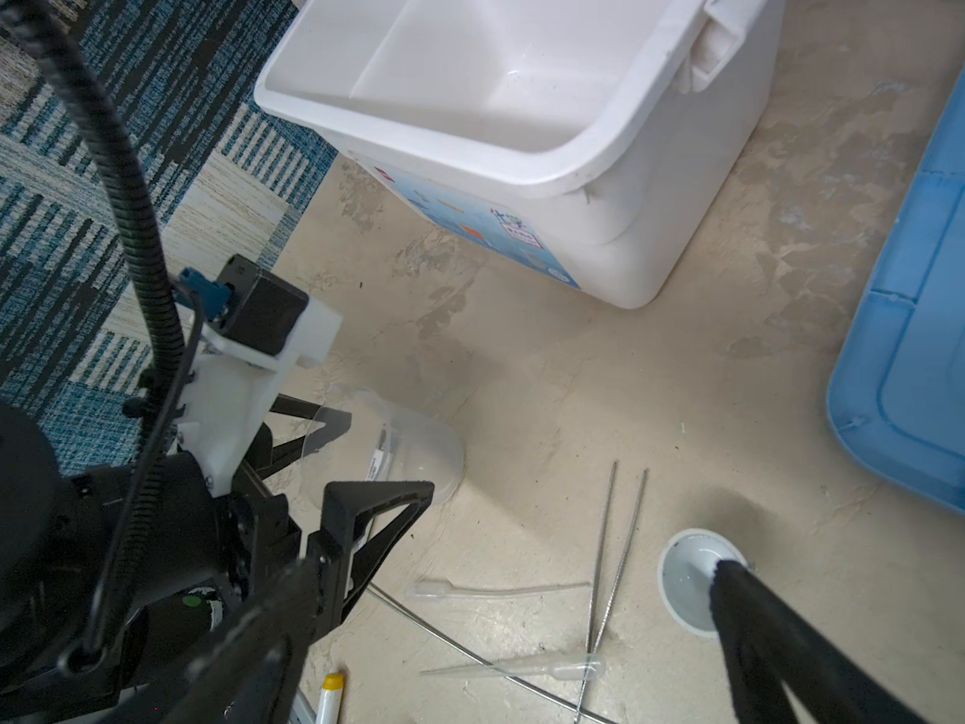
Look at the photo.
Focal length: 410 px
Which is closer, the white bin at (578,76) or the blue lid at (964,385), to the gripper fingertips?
the blue lid
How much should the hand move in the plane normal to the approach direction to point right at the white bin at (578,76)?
6.6 cm right, 13.5 cm up
